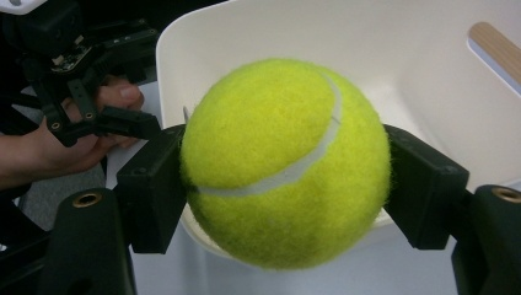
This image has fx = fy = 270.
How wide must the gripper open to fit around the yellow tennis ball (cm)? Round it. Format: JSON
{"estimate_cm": 6}
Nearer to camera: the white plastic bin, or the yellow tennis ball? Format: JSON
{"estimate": "yellow tennis ball"}
